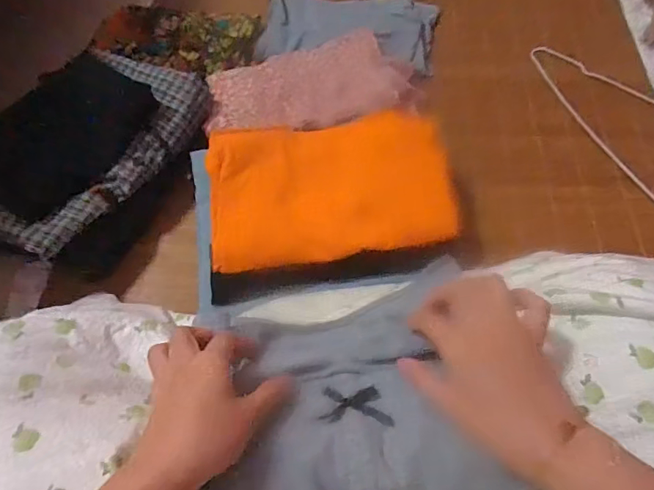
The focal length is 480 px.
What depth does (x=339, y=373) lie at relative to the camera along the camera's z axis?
40.5cm

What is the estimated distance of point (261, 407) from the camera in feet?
1.149

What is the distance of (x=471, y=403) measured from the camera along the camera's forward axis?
1.024 feet

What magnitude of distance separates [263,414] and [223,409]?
36 millimetres

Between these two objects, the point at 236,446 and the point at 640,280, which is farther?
the point at 640,280

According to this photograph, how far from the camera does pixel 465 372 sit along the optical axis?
324mm

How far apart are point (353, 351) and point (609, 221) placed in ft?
1.452

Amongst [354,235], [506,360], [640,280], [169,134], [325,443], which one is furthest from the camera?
[169,134]

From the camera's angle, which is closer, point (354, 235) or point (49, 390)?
point (49, 390)

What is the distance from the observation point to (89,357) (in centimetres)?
41.5

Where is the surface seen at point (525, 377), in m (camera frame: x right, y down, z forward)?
(0.126, 0.084, 0.307)

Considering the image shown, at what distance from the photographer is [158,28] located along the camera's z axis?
88.5 centimetres

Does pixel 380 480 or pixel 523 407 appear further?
pixel 380 480

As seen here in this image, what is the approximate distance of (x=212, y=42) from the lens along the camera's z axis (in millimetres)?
861

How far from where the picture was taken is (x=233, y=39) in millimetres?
853

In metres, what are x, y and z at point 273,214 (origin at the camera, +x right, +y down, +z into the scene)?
(-0.064, -0.036, 0.580)

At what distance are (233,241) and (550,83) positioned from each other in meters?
0.573

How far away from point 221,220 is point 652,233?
21.71 inches

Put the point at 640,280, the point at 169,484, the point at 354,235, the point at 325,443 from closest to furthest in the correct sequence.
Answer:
the point at 169,484 → the point at 325,443 → the point at 640,280 → the point at 354,235

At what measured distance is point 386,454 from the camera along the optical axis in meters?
0.351

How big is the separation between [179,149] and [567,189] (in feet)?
1.786

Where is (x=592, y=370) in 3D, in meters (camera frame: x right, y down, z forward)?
(0.200, 0.095, 0.366)

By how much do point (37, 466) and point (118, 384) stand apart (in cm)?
9.6
